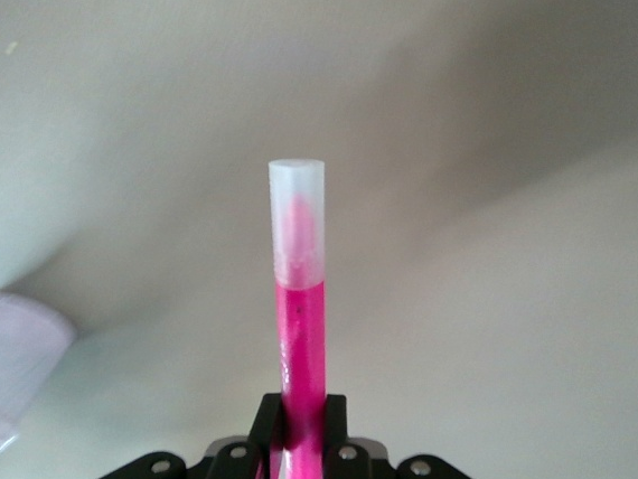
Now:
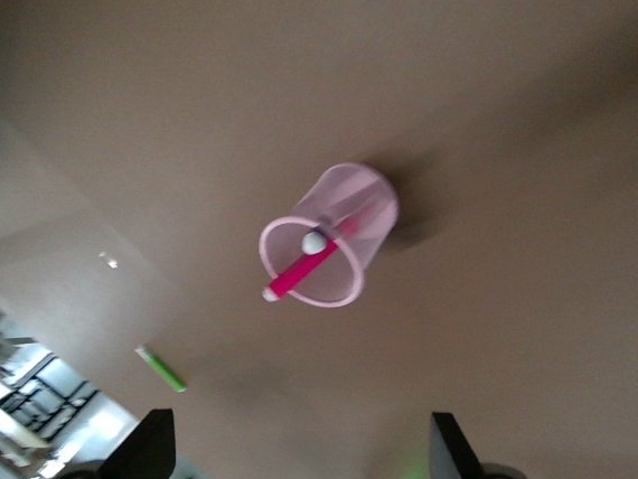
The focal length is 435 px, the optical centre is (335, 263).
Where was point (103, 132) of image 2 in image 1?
out of view
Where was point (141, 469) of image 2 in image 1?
on the gripper
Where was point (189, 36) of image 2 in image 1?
out of view
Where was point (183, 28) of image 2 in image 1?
out of view
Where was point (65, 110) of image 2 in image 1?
out of view
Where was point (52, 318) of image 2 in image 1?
out of view
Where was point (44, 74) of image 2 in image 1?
out of view
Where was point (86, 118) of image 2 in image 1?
out of view
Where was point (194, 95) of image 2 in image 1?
out of view
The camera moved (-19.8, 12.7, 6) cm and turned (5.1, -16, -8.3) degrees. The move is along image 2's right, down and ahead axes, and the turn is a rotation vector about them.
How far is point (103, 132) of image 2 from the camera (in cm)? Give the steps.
In image 1: out of view, so can't triangulate
Estimated depth ≈ 49.8 cm
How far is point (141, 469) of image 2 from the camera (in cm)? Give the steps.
In image 1: it moves with the camera, so can't triangulate
Estimated depth ≈ 12.3 cm
